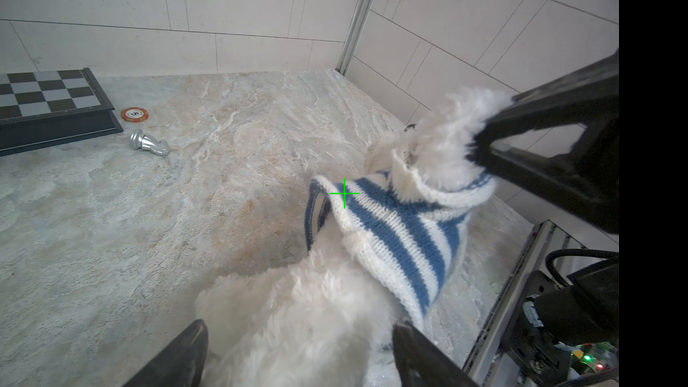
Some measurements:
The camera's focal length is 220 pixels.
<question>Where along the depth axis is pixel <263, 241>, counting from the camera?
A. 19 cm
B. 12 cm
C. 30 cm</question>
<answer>C</answer>
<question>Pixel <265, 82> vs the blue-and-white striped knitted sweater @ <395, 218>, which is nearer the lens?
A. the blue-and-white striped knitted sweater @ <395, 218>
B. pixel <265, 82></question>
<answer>A</answer>
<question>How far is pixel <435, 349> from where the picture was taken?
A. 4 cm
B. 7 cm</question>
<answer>B</answer>
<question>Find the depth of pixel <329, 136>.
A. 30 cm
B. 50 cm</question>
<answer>B</answer>
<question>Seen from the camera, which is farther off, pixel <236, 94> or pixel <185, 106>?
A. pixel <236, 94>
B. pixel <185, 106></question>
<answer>A</answer>
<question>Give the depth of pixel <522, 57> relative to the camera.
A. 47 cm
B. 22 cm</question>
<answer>A</answer>
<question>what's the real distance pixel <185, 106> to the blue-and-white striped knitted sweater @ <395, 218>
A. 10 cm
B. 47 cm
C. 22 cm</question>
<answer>B</answer>
